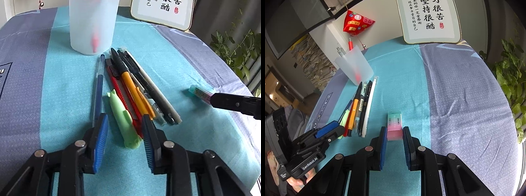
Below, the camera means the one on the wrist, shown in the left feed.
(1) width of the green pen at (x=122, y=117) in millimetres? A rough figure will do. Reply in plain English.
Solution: Probably around 15 millimetres.
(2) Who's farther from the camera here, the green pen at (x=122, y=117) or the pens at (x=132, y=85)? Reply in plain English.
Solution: The pens, by depth.
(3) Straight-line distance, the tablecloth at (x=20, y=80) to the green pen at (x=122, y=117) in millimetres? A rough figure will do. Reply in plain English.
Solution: They're about 144 millimetres apart.
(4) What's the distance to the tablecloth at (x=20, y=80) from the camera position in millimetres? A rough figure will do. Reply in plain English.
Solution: That's 145 millimetres.
